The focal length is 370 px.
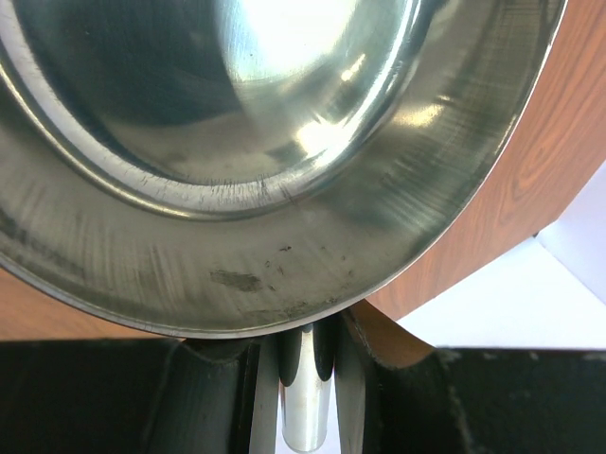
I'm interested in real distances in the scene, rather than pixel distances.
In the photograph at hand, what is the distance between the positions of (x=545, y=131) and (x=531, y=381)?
12.13 inches

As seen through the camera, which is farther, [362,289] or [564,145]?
[564,145]

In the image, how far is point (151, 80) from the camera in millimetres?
106

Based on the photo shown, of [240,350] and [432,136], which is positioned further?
[432,136]

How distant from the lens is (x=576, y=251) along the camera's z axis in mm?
543

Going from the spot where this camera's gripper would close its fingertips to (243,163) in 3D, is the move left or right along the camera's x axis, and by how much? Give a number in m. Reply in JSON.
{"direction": "left", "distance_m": 0.021}

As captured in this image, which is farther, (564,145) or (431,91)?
(564,145)

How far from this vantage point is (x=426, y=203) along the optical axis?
0.119m

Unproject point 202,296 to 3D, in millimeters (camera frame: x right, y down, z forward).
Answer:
(-26, 15, 90)

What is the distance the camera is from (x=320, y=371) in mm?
111

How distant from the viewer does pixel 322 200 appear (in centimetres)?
12.6

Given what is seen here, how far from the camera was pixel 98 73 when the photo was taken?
97 millimetres

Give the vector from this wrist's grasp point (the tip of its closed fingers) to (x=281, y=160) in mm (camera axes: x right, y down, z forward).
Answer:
(-9, -43, -22)

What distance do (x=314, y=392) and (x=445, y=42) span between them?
11.9 cm

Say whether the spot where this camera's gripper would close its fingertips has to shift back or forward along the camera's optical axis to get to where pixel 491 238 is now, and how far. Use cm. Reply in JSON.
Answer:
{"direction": "forward", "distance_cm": 29.0}

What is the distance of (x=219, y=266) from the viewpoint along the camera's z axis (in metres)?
0.100

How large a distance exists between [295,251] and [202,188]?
0.036m

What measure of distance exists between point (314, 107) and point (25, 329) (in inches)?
6.08

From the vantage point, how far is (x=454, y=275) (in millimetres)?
481

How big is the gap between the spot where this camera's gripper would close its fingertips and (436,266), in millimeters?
287

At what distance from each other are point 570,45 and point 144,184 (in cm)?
23.4

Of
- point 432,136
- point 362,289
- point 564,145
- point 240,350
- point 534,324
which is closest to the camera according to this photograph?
point 240,350

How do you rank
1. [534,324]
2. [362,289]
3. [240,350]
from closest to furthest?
[240,350] → [362,289] → [534,324]

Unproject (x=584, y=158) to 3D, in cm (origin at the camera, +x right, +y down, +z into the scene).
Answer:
(28.3, -7.7, 38.0)

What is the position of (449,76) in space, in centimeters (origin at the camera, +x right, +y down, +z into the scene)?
(4.6, -5.2, 12.2)

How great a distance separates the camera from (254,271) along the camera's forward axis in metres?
0.102

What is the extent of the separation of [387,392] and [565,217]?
60.3 centimetres
